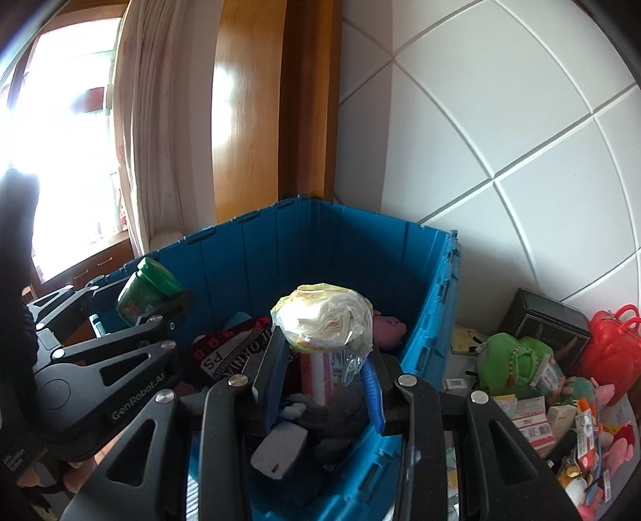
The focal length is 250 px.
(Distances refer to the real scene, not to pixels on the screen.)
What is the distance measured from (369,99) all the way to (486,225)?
46.7cm

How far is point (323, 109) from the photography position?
20.96 inches

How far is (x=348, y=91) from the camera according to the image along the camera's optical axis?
57.0 centimetres

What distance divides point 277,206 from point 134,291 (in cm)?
45.0

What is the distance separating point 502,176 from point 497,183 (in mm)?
24

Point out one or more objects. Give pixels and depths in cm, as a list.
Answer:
- plastic bag (324, 321): 10.3 cm

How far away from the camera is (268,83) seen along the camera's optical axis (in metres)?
0.516

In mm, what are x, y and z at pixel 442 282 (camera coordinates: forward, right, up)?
(288, 157, -15)

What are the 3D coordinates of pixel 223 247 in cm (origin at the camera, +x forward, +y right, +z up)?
(43.9, -18.2, 4.4)

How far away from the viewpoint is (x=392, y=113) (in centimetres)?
54.4

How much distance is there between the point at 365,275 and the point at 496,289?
401 mm

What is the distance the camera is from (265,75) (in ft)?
1.667

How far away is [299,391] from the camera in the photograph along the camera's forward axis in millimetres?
390

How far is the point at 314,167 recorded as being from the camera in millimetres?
620

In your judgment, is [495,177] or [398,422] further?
[495,177]

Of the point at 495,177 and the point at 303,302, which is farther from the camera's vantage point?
the point at 495,177

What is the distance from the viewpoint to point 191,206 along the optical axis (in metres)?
1.217
